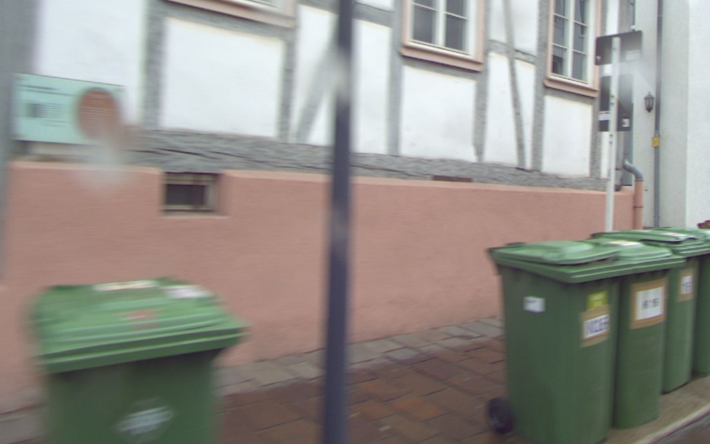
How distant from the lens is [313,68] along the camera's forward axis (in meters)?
4.93

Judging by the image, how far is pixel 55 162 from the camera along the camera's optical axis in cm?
390

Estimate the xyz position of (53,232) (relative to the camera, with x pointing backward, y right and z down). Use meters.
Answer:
(-3.86, -1.87, 0.05)

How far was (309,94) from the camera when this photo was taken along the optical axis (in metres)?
4.94

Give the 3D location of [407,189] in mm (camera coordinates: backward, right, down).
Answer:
(-5403, 491, -287)

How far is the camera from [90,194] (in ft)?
13.0

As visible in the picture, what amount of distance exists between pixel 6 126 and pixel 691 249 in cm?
451

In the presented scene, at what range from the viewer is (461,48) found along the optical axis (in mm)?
5868

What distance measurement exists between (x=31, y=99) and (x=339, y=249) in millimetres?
2453

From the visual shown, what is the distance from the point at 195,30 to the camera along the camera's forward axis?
14.4 feet

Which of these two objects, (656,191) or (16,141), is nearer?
(16,141)

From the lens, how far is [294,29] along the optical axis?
4.81m

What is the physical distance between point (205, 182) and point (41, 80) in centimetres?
129

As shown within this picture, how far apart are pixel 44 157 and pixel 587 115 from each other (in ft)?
19.3

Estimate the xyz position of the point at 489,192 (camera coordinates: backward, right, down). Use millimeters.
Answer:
(-5983, 1388, -287)

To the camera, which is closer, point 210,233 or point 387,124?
point 210,233

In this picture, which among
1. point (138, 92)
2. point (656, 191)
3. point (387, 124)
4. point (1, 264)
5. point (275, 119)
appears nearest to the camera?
point (1, 264)

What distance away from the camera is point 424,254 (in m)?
5.58

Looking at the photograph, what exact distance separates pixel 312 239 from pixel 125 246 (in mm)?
1422

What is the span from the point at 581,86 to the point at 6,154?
598 centimetres

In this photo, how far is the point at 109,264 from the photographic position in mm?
4029

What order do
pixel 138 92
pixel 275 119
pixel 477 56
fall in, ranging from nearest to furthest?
pixel 138 92
pixel 275 119
pixel 477 56

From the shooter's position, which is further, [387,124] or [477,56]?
[477,56]
